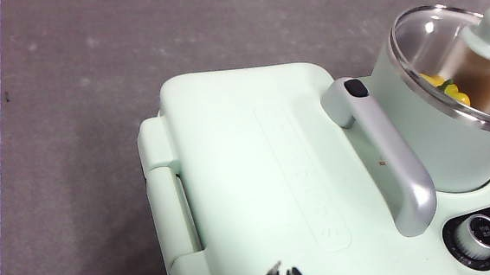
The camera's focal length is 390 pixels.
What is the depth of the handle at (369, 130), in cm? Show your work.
Physical span: about 13.6 cm
Edges: (338, 79), (428, 225)
Apparent span = sqrt((428 - 338)^2 + (225 - 79)^2) = 172 px
Depth = focal length * physical span / apparent span = 390 * 13.6 / 172 = 30.8 cm
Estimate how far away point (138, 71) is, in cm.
46.3
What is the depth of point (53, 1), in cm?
51.0
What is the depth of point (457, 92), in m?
0.369
